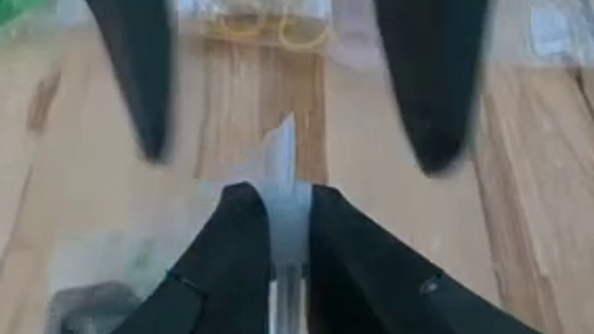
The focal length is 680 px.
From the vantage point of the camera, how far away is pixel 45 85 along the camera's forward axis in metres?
0.329

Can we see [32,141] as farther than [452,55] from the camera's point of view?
Yes

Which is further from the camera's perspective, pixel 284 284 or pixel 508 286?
pixel 508 286

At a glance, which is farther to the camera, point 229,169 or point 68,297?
point 229,169

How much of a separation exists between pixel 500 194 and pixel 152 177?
0.159 metres

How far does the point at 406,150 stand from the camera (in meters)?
0.332

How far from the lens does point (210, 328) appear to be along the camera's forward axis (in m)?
0.064

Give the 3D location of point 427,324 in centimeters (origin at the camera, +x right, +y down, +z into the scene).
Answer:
(1.2, 1.5, 6.8)

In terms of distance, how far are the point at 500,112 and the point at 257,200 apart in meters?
0.280

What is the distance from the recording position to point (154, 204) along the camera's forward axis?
11.61 inches

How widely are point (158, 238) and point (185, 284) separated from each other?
21.9 centimetres

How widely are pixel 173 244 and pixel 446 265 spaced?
0.114m

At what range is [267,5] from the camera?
1.186 ft

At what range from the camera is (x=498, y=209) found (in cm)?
31.9

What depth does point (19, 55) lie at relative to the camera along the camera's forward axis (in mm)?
339

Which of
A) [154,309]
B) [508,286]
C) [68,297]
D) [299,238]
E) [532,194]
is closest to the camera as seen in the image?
[154,309]

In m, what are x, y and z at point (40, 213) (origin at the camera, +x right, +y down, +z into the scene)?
(-0.110, 0.020, 0.285)

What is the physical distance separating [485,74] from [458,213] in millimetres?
96

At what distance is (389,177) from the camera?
32.2 cm

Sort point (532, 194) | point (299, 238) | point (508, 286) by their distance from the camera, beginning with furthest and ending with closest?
1. point (532, 194)
2. point (508, 286)
3. point (299, 238)

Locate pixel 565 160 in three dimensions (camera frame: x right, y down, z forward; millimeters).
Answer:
(127, -4, 342)

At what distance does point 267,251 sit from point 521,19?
1.178ft

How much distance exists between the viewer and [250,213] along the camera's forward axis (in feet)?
0.309
